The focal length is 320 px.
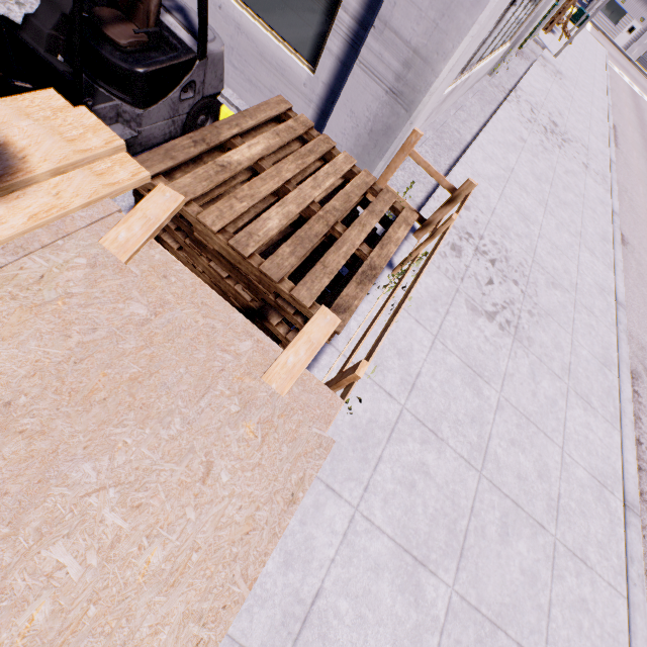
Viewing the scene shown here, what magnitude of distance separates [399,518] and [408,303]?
8.73ft

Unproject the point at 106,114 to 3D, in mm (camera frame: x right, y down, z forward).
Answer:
(-2193, -2111, 3271)

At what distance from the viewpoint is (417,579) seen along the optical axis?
3.05 metres

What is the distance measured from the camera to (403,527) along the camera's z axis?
3.21 metres

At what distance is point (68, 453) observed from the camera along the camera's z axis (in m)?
1.11

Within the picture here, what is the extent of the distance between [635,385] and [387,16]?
8334mm

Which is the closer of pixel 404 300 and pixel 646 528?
pixel 404 300

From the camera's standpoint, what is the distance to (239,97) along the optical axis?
5.09m

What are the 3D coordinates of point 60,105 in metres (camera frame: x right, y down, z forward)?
(-1.38, -1.14, 1.69)

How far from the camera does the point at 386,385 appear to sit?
385 centimetres

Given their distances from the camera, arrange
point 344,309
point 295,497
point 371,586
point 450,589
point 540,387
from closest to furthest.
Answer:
point 295,497, point 344,309, point 371,586, point 450,589, point 540,387

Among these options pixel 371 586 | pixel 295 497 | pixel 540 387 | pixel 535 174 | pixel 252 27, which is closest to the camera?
pixel 295 497

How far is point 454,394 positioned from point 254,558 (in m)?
3.63

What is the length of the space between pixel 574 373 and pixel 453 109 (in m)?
7.36

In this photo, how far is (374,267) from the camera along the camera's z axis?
2.90 metres

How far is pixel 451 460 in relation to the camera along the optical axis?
3.79 meters

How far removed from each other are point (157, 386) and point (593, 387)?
23.2 feet

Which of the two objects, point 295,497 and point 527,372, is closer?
point 295,497

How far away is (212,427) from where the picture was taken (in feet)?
4.36

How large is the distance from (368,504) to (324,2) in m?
5.67

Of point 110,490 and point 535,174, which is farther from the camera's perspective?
point 535,174

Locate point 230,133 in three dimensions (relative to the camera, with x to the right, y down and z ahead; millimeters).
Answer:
(-814, -1667, 2846)

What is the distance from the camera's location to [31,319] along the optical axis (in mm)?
1222
